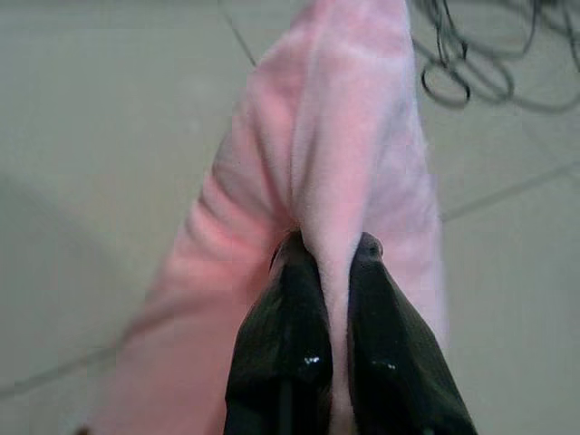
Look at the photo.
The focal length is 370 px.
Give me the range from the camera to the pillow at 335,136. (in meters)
0.089 m
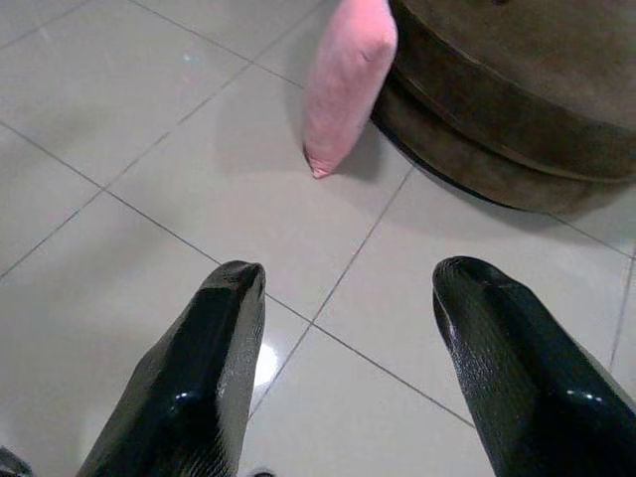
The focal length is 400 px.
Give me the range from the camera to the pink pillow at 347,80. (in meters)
0.765 m
